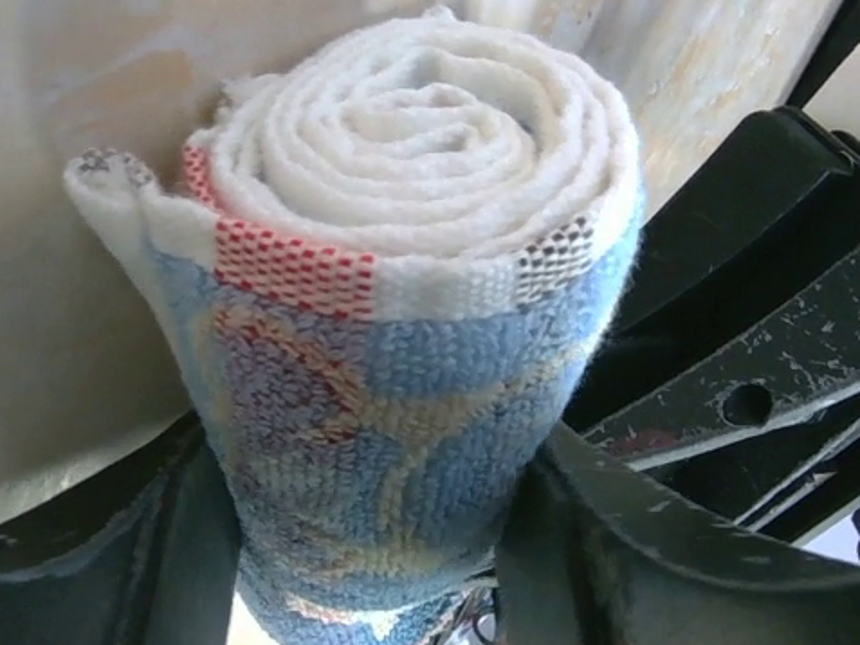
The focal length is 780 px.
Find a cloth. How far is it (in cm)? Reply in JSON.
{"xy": [377, 262], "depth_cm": 7.4}
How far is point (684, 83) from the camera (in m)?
0.297
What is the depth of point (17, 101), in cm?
8.2
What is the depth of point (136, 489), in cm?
9.1
